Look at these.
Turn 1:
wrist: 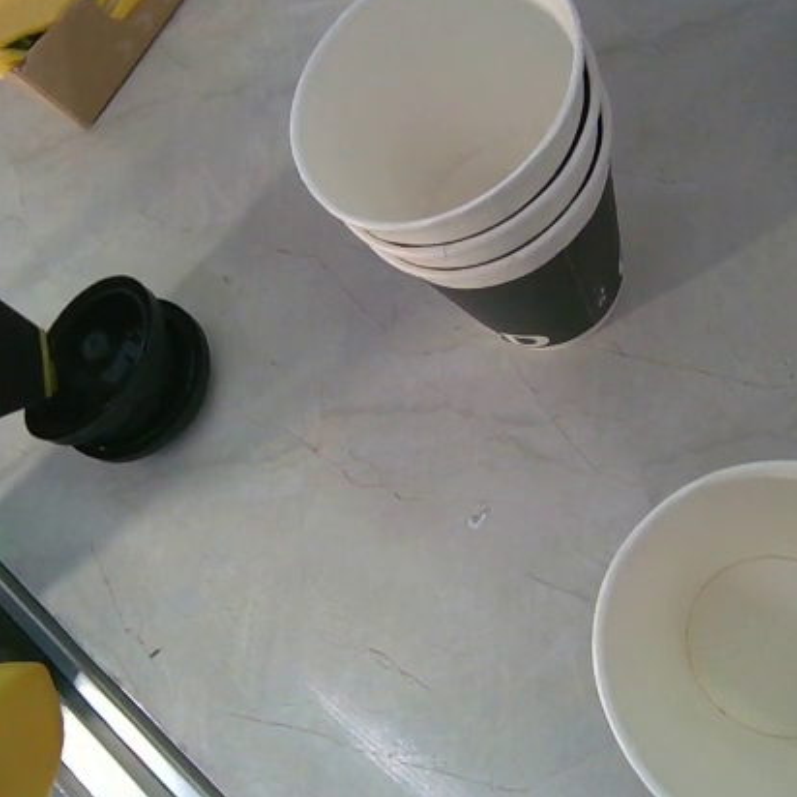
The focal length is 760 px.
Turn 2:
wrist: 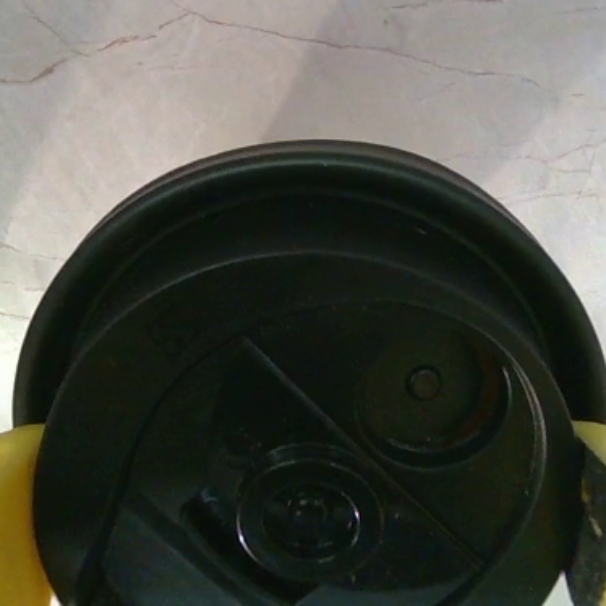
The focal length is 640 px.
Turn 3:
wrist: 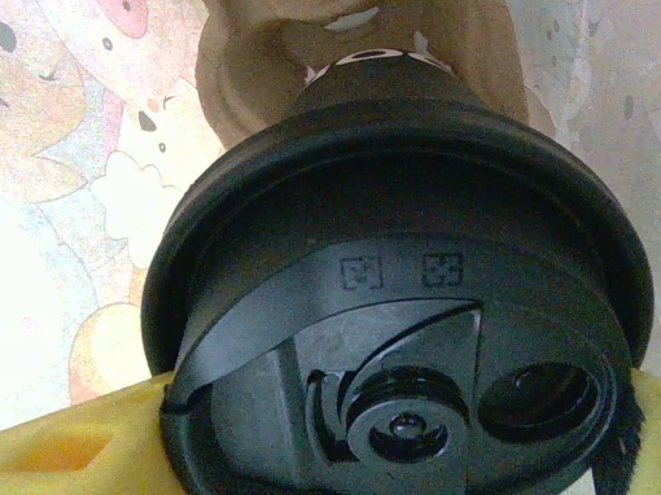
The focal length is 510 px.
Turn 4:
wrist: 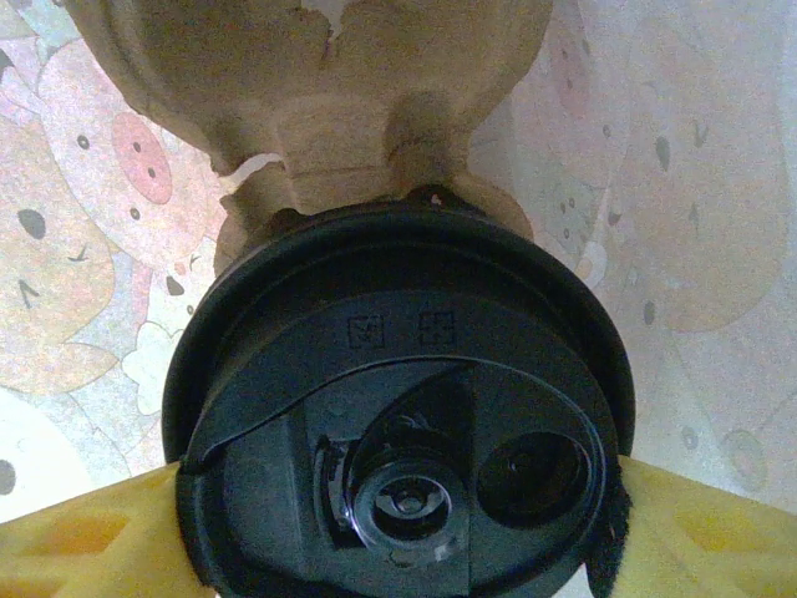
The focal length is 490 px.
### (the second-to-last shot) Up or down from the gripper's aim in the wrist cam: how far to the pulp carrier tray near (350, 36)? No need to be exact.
Up 0.05 metres.

